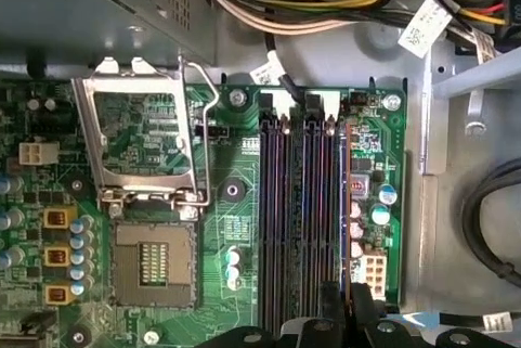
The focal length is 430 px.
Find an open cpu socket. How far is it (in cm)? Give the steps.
Pixel: (155, 261)
Opposite edges: (153, 305), (155, 223)
Apparent span = sqrt((155 - 153)^2 + (305 - 223)^2) = 82 px
Actual span: about 4.0 cm
Depth = focal length * actual span / apparent span = 430 * 4.0 / 82 = 21.0 cm
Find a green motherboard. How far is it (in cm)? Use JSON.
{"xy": [35, 223], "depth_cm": 20.5}
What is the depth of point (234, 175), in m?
0.20
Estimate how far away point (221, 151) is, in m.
0.20
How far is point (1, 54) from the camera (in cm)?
18.7
